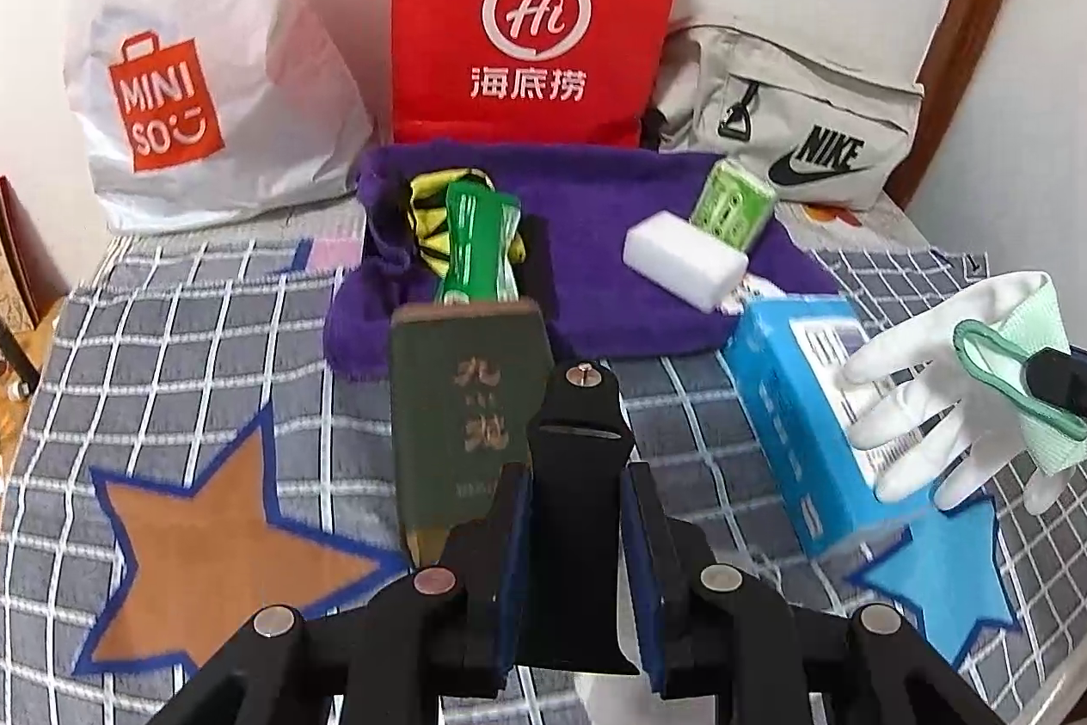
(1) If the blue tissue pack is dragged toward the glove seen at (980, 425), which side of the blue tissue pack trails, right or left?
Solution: Left.
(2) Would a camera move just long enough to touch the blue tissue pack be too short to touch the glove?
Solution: No.
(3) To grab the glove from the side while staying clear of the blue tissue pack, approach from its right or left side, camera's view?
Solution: Right.
